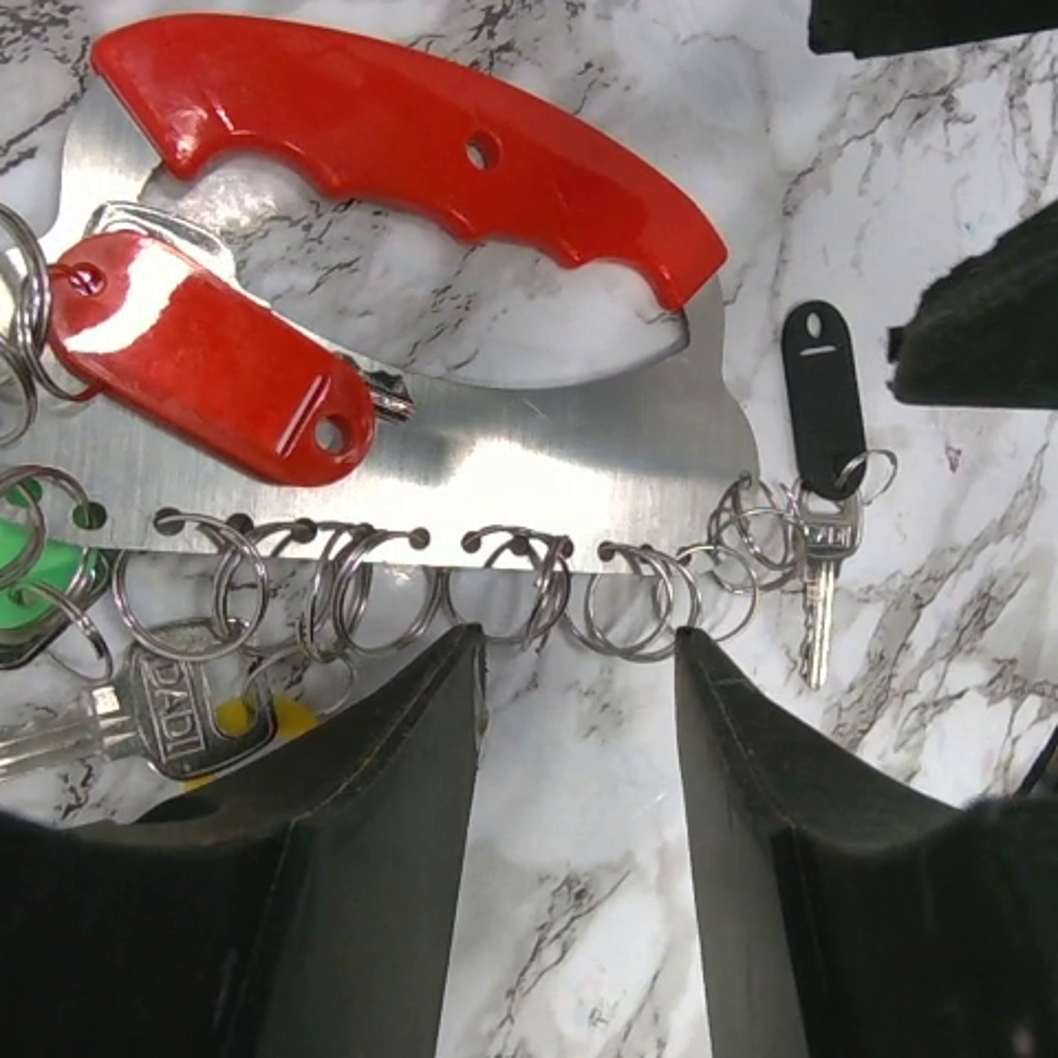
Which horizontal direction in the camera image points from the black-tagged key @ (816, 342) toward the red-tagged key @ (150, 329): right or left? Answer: left
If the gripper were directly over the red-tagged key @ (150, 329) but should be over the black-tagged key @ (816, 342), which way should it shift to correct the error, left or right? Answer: right
